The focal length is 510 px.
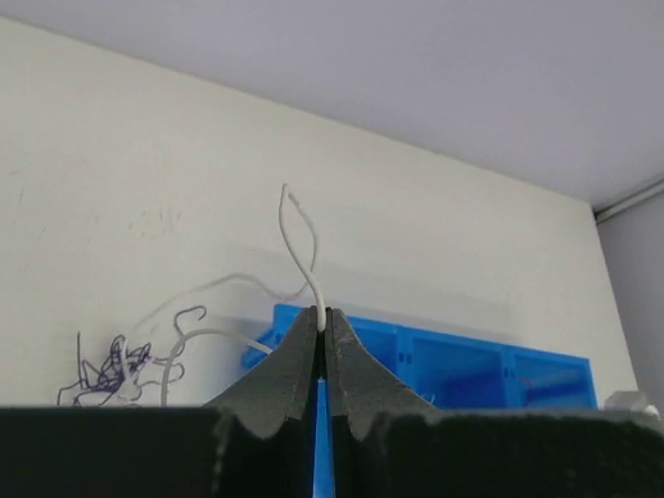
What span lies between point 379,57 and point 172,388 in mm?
493

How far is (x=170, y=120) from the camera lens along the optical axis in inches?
25.81

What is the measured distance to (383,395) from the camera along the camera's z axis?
0.268ft

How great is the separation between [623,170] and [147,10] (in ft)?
2.800

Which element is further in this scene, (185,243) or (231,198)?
(231,198)

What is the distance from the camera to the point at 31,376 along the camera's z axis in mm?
473

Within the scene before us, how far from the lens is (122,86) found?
2.110ft

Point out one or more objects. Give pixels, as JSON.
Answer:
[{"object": "thin white wire", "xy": [297, 232]}]

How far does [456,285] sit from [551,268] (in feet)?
0.778

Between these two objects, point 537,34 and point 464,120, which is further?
point 464,120

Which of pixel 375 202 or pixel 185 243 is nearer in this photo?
pixel 185 243

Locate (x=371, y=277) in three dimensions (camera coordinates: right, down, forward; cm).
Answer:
(5.5, 4.1, 70.6)

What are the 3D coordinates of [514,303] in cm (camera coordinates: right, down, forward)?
(29.7, 8.9, 82.1)

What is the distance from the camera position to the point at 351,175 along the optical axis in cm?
76.5

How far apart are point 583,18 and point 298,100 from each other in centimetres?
39.0

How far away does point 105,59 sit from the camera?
2.121ft

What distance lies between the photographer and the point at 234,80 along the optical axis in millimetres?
712

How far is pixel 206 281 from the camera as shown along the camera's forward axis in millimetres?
592
